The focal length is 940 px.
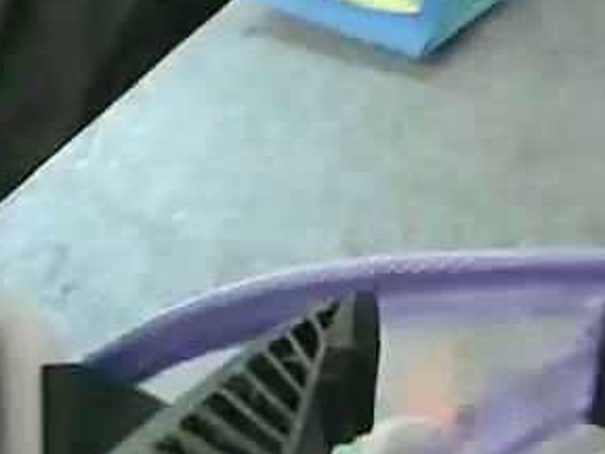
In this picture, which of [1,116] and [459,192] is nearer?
[459,192]

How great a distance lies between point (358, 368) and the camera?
0.376ft

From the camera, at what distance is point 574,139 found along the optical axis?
428 millimetres

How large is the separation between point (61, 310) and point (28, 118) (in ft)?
1.18

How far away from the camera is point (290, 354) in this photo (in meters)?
0.11

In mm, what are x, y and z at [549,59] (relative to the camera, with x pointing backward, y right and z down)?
(-472, 126, -86)

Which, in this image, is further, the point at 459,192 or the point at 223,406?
the point at 459,192

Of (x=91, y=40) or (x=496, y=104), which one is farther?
(x=91, y=40)

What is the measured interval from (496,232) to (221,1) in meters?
0.50

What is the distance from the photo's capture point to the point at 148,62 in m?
0.80

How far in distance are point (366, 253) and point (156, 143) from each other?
19.9 cm

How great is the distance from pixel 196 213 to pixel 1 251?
13.3 cm

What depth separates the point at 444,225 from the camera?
0.43 metres

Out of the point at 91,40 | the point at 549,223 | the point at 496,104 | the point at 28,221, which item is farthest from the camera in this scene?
the point at 91,40

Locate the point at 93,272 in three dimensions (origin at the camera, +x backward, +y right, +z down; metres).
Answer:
(-0.536, -0.109, 0.023)

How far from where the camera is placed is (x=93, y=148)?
0.62 m

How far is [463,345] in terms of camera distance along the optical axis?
362mm

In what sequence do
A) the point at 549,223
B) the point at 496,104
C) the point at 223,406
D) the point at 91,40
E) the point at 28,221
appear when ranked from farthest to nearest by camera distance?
the point at 91,40
the point at 28,221
the point at 496,104
the point at 549,223
the point at 223,406

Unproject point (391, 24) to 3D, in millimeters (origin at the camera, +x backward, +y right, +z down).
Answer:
(-532, 50, -115)

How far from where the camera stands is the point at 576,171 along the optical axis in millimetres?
414

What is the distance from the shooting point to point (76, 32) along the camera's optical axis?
77.5 centimetres

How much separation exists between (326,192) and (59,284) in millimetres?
156

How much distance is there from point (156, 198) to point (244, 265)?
9.7cm
